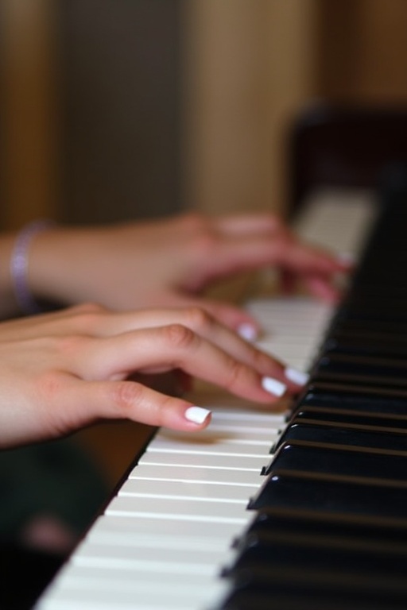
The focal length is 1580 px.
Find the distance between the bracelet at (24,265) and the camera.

Around 887 mm.

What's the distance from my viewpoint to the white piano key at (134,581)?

Around 519 mm.

